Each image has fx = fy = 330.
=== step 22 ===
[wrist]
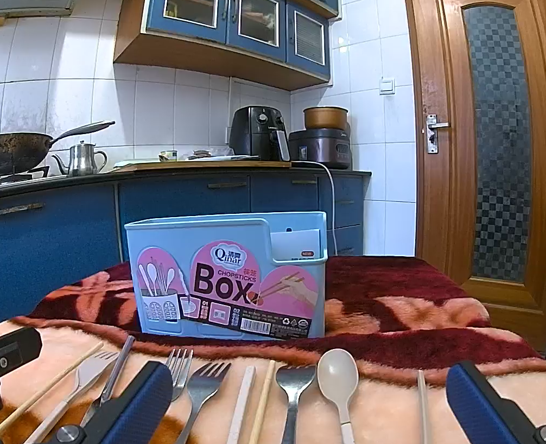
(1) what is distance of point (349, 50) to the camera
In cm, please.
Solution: 164.3 cm.
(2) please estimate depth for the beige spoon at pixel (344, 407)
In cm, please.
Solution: 16.5 cm.
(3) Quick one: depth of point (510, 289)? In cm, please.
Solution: 115.0 cm.
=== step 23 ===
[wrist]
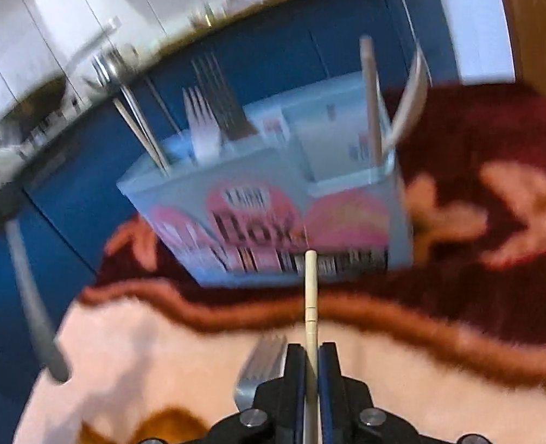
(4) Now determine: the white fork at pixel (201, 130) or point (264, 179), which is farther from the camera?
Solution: The white fork at pixel (201, 130).
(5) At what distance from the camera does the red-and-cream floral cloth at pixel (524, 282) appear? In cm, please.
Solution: 14.6 cm.
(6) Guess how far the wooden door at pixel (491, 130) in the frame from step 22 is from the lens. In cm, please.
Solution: 115.9 cm.
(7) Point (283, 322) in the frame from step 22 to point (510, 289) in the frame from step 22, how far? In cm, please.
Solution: 134.2 cm.
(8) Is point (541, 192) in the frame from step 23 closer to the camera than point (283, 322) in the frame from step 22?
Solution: Yes.
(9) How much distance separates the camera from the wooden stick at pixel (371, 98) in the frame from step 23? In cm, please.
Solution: 12.6 cm.
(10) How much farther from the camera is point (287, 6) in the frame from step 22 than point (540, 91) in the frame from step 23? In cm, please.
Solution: 116.5 cm.
